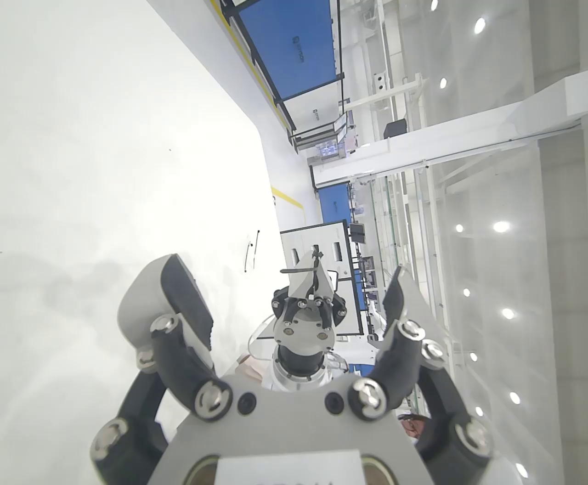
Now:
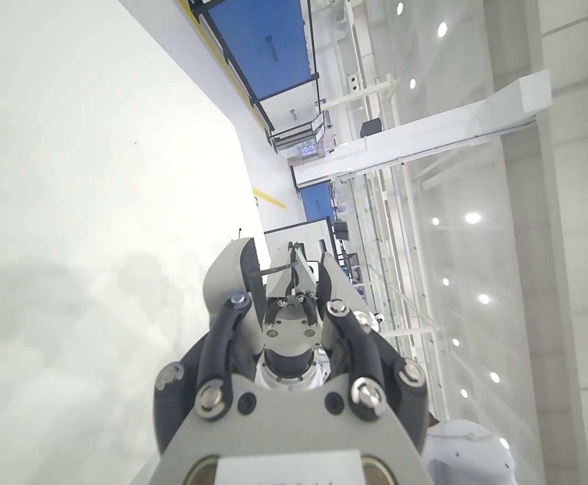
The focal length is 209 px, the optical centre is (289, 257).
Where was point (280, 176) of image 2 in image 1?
[299, 176]
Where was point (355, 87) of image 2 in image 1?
[382, 86]
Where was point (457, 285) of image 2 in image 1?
[479, 296]
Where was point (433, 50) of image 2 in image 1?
[468, 48]
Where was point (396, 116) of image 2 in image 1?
[423, 117]
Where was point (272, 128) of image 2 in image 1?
[293, 128]
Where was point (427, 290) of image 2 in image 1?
[446, 300]
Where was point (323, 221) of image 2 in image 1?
[340, 224]
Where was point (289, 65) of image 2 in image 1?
[315, 65]
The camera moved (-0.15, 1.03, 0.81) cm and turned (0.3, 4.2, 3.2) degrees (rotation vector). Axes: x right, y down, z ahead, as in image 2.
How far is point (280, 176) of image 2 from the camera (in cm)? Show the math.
In image 1: (299, 176)
Lens distortion: small
Without the rotation = (299, 176) rotated by (-0.3, -4.2, -3.2) degrees = (279, 177)
Shift in x = 279 − 280 = -1 px, too small to triangulate
Depth ≈ 335.0 cm
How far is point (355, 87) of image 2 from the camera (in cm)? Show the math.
In image 1: (382, 86)
Lens distortion: small
Without the rotation = (382, 86) rotated by (-0.3, -4.2, -3.2) degrees = (355, 88)
Shift in y = 88 − 87 = 1 px, too small to triangulate
Depth ≈ 395.5 cm
